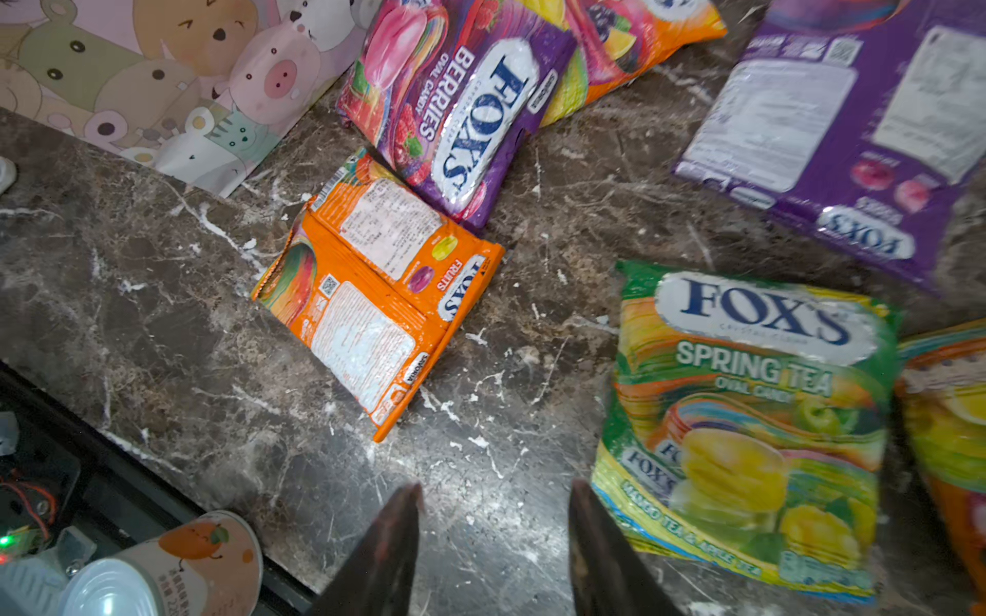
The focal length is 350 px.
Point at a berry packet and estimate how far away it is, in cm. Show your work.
Pixel: (460, 65)
Edge pixels: (364, 45), (527, 134)
Size in the image = sqrt((527 - 364)**2 + (134 - 45)**2) = 186 px
Real size ~ 11.8 cm
Depth = focal length * real size / size in the image = 350 * 11.8 / 186 = 22.2 cm
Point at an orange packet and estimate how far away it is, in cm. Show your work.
Pixel: (375, 283)
Edge pixels: (318, 358), (428, 206)
Size in the image = sqrt((428 - 318)**2 + (358 - 206)**2) = 188 px
Real size ~ 11.8 cm
Depth = focal length * real size / size in the image = 350 * 11.8 / 188 = 22.0 cm
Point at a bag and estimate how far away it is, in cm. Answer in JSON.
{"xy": [741, 454], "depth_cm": 16.2}
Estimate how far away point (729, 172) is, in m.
0.197
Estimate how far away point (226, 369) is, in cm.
26.5
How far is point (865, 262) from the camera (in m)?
0.183
